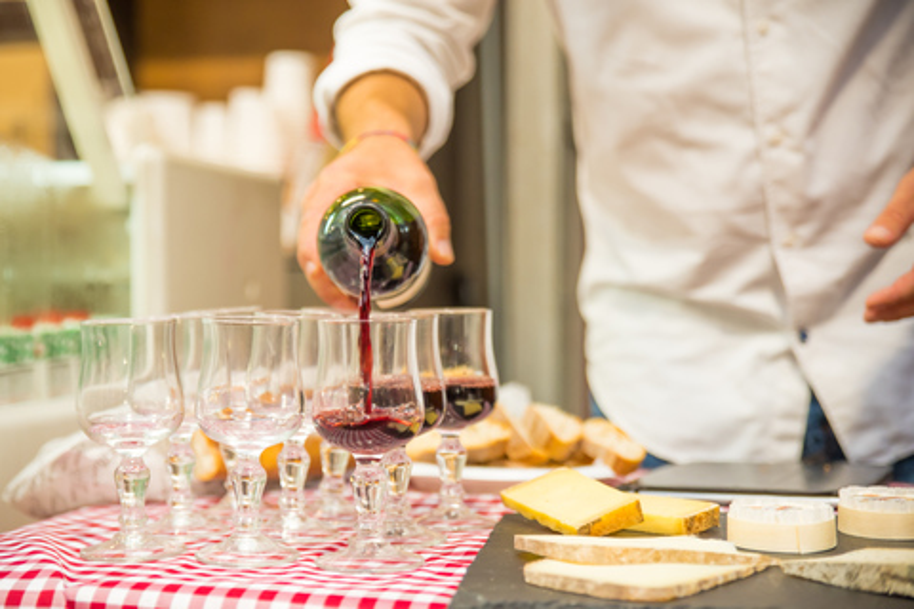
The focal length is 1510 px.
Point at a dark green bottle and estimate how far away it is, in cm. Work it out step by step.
Location: (376, 244)
Endpoints: (337, 198), (416, 294)
Size in the image = √((416 − 337)² + (294 − 198)²) = 124 px
Actual size ≈ 7.6 cm
Depth = focal length × actual size / size in the image = 1510 × 7.6 / 124 = 92.5 cm
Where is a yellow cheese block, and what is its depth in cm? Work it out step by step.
Location: (574, 503)
Endpoints: (501, 491), (640, 514)
Size in the image = √((640 − 501)² + (514 − 491)²) = 141 px
Actual size ≈ 8.1 cm
Depth = focal length × actual size / size in the image = 1510 × 8.1 / 141 = 86.7 cm
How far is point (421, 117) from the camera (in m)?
1.20
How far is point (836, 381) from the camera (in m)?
1.17
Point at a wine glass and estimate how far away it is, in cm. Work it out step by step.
Location: (368, 425)
Endpoints: (366, 320), (370, 571)
Size in the image = √((370 − 366)² + (571 − 320)²) = 251 px
Actual size ≈ 14.3 cm
Depth = focal length × actual size / size in the image = 1510 × 14.3 / 251 = 86.0 cm
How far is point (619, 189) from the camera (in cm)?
128.6
